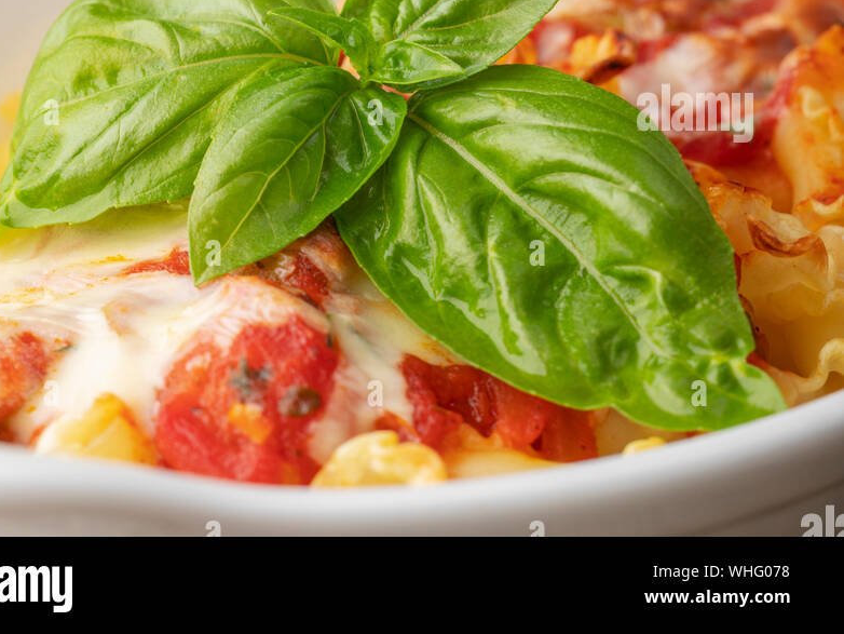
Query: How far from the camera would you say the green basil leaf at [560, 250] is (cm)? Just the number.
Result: 34.2
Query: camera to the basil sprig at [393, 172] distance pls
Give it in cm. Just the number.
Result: 35.3
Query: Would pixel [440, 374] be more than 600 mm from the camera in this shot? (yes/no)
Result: No
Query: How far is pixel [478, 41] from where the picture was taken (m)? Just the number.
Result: 0.357
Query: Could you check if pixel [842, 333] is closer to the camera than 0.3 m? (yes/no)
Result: No
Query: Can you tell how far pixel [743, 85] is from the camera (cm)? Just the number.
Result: 40.3
